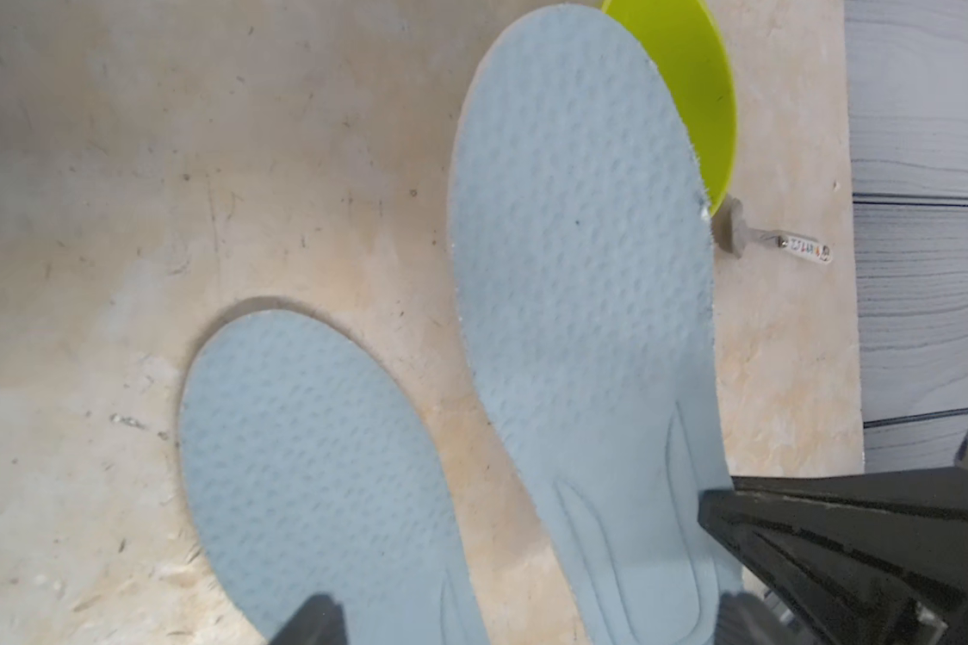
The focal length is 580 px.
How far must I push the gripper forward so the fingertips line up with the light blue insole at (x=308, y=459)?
about 9.1 centimeters
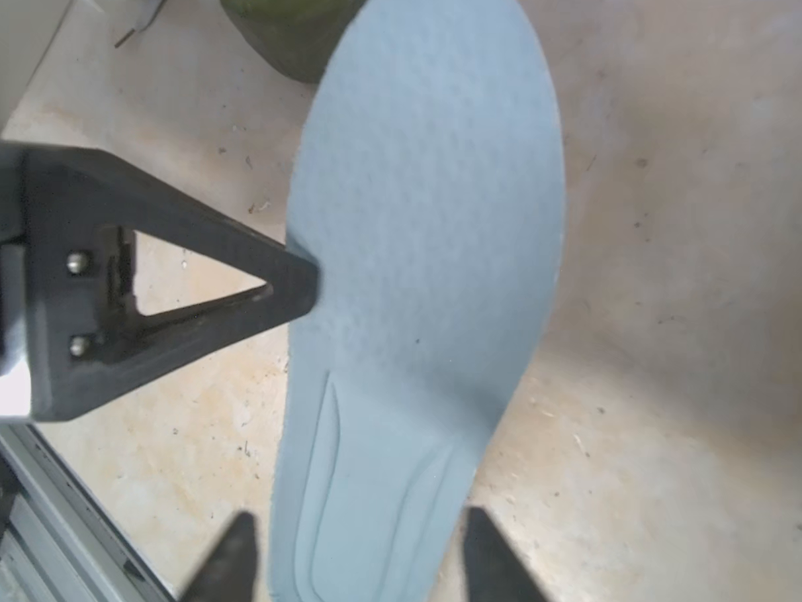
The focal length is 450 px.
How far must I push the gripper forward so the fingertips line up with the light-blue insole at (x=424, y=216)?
about 5.2 centimeters
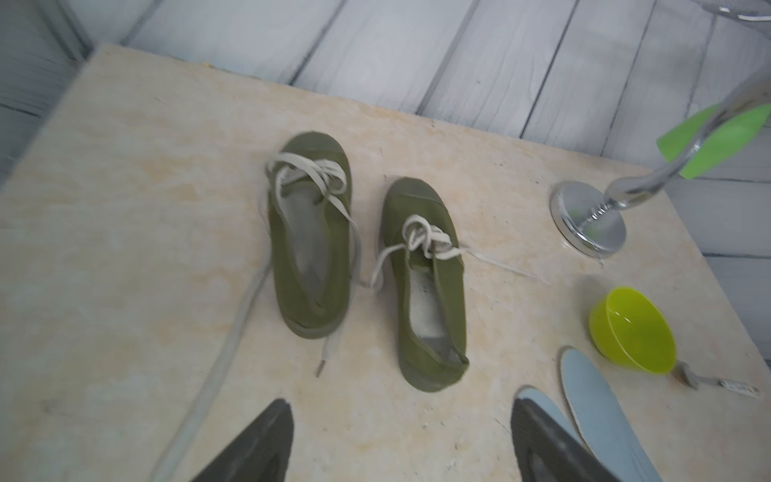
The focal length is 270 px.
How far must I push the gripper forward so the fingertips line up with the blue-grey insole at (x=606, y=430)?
about 14.4 centimeters
